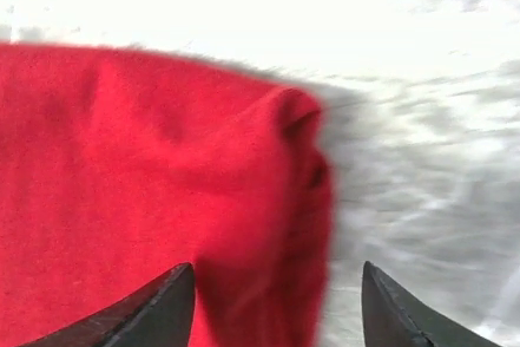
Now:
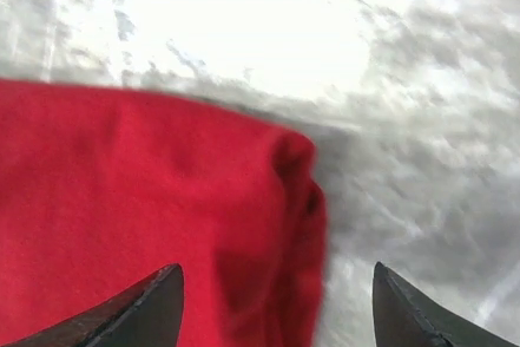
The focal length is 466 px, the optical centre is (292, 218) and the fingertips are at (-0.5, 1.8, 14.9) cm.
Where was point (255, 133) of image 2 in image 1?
[254, 92]
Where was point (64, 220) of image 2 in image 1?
[37, 197]
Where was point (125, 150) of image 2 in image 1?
[105, 116]
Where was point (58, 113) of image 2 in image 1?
[27, 76]
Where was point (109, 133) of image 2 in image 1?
[86, 97]
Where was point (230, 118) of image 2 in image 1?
[226, 75]
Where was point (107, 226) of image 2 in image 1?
[87, 203]
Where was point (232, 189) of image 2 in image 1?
[229, 156]
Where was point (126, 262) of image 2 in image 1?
[109, 244]
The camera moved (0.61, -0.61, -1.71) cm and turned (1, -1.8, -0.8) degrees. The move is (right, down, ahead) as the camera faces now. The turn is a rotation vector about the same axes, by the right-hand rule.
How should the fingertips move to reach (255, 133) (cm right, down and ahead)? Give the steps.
Same point in image 1: (254, 92)
Lens distortion: small
Without the rotation = (254, 92) rotated by (-1, 1.8, 0.8) degrees = (271, 101)
Parallax in y = 101 - 133 = -32 px
Pixels from centre = 101 - 218 = -117 px
Depth = (focal length × move down - pixels from centre × move ahead) / parallax = (466 × (-0.61) - (-117) × (-1.71)) / (-32) = (-284.26 - 200.07) / (-32) = -484.33 / (-32) = 15.1 cm
Right of the camera = (x - centre x) × depth / focal length = (255 - 292) × 15.1 / 466 = -1.2 cm
Down from the camera = (y - centre y) × depth / focal length = (133 - 218) × 15.1 / 466 = -2.8 cm
From the fingertips = (right, down, depth) - fingertips = (-1.2, -2.8, 15.1) - (-0.5, 1.8, 14.9) = (-0.7, -4.6, 0.2) cm
Between the fingers? no
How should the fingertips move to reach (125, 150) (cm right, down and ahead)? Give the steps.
Same point in image 1: (105, 116)
Lens distortion: small
Without the rotation = (105, 116) rotated by (-1, 1.8, 0.8) degrees = (124, 123)
Parallax in y = 123 - 150 = -27 px
Pixels from centre = 123 - 218 = -95 px
Depth = (focal length × move down - pixels from centre × move ahead) / parallax = (466 × (-0.61) - (-95) × (-1.71)) / (-27) = (-284.26 - 162.45) / (-27) = -446.71 / (-27) = 16.5 cm
Right of the camera = (x - centre x) × depth / focal length = (125 - 292) × 16.5 / 466 = -5.9 cm
Down from the camera = (y - centre y) × depth / focal length = (150 - 218) × 16.5 / 466 = -2.4 cm
From the fingertips = (right, down, depth) - fingertips = (-5.9, -2.4, 16.5) - (-0.5, 1.8, 14.9) = (-5.4, -4.2, 1.6) cm
Between the fingers? no
